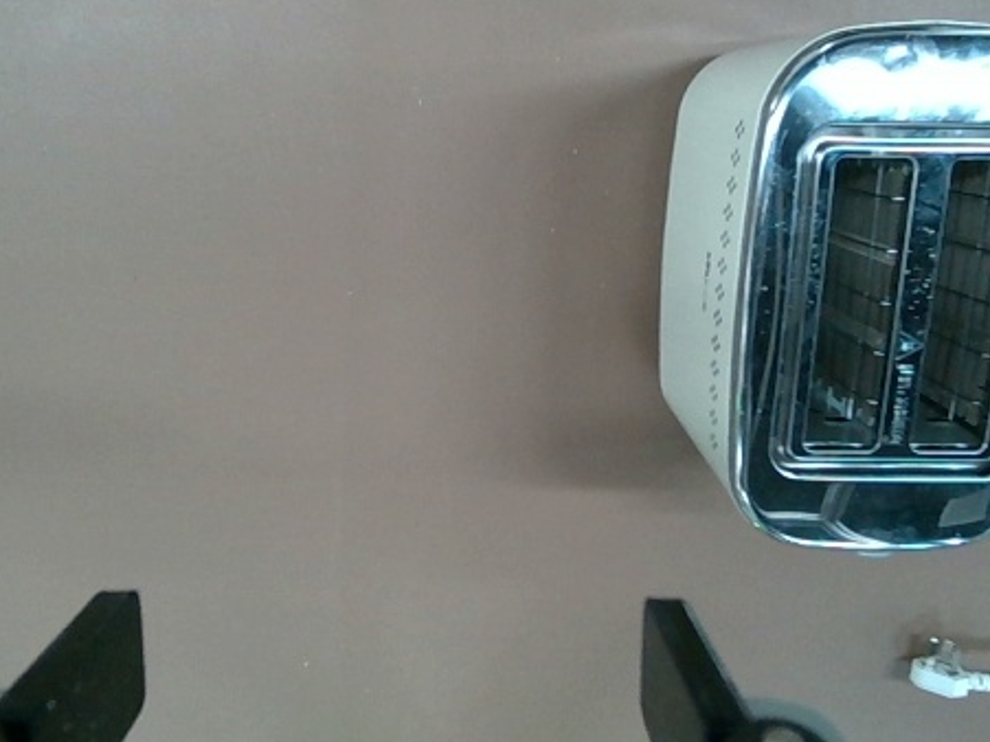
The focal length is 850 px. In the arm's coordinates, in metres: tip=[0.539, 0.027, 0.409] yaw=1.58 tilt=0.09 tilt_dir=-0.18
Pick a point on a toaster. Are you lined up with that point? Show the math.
Toaster: pixel (881, 183)
Spot straight below the gripper: (443, 268)
Gap right in the image ≈ 0.209 m
Gap up in the image ≈ 0.065 m
Image right, in the arm's axes = (cos(yaw), sin(yaw)) = (cos(1.58), sin(1.58)) = (-0.009, 1.000)
Image up, in the arm's axes = (-sin(yaw), cos(yaw)) = (-1.000, -0.009)
Move = gap right × image right + gap up × image up = 0.209 × (-0.009, 1.000) + 0.065 × (-1.000, -0.009) = (-0.067, 0.208) m
New position = tip + move = (0.539, 0.027) + (-0.067, 0.208) = (0.472, 0.235) m
Distance to move = √((-0.067)² + 0.208²) = 0.219 m
Lined up (within 0.02 m)? 0.219 ≥ 0.02, so no
